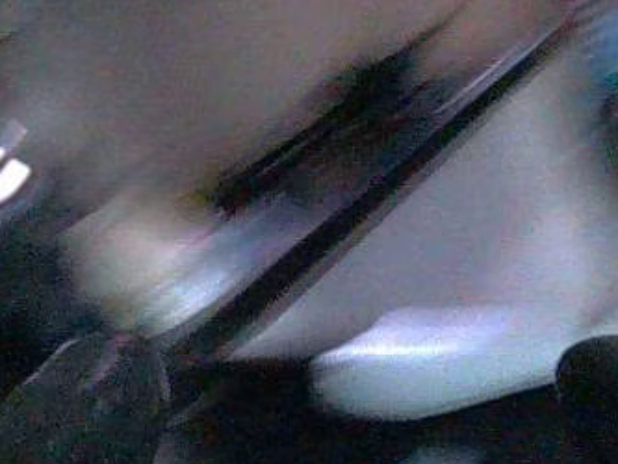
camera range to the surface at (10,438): 0.071 m
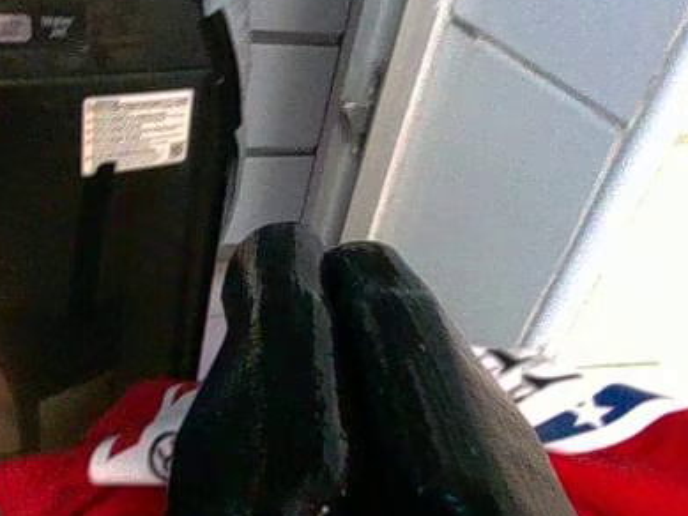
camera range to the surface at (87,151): 0.388 m
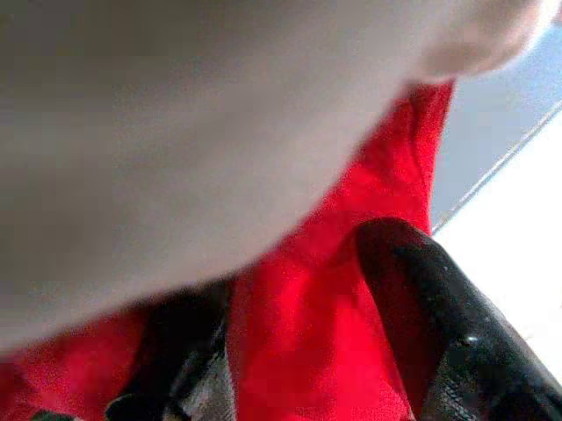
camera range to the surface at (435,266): 0.068 m
